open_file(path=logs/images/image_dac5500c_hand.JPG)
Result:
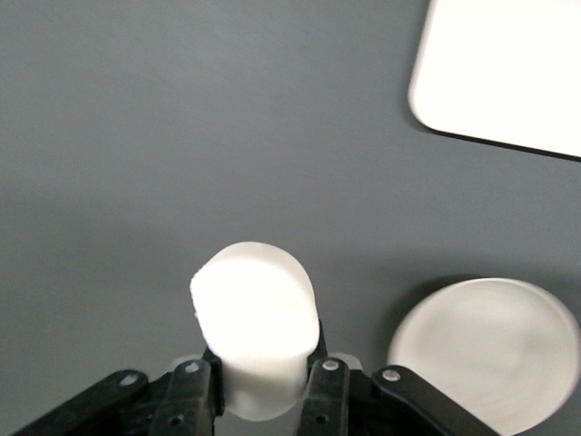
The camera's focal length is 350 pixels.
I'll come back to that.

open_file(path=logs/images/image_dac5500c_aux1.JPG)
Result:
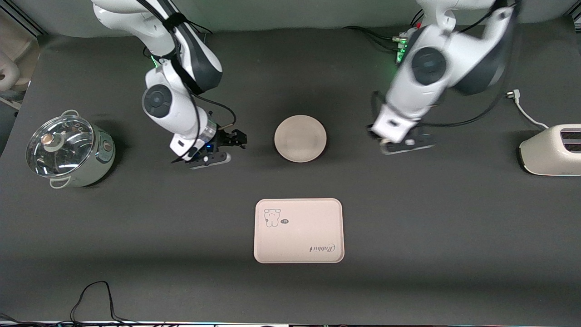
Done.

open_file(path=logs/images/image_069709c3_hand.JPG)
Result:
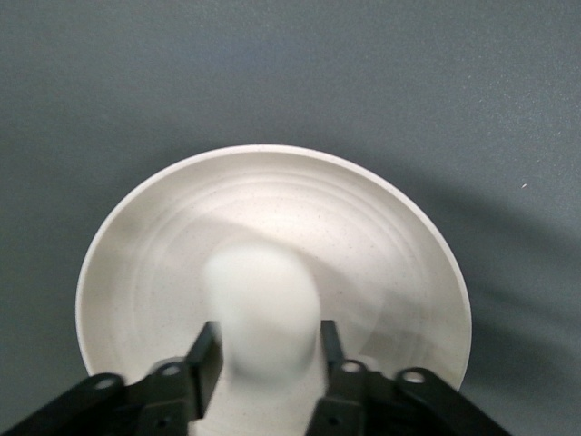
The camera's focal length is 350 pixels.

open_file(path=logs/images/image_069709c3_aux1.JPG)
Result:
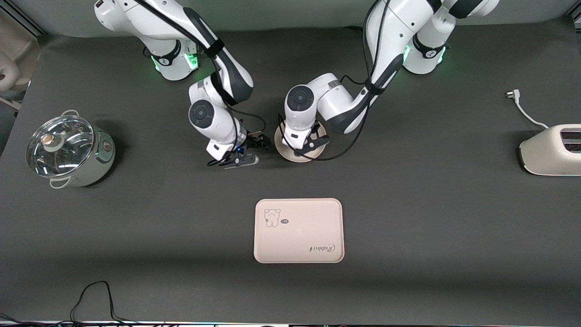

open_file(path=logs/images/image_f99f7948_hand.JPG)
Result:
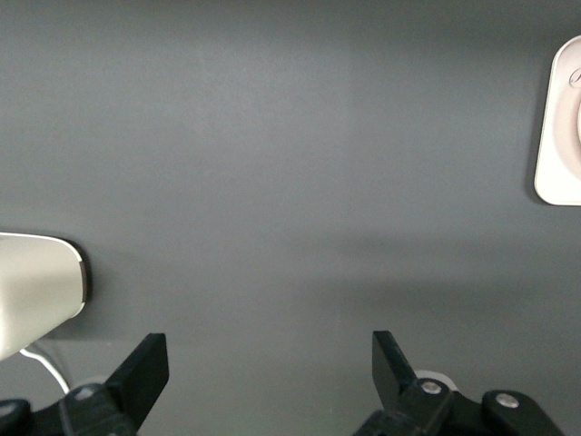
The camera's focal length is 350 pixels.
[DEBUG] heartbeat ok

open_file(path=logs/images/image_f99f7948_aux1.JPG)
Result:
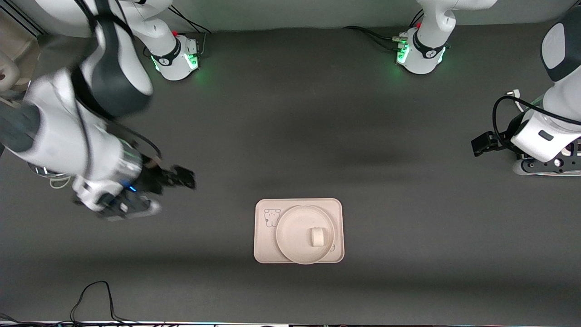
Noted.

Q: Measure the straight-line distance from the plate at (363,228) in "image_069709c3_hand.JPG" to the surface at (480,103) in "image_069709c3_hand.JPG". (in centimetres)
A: 8.1 cm
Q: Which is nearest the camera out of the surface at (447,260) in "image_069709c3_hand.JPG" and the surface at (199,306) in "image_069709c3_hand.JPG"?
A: the surface at (447,260) in "image_069709c3_hand.JPG"
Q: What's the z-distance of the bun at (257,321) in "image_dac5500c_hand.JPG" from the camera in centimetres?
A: 12.1 cm
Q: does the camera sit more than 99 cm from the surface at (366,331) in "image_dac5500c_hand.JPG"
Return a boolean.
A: false
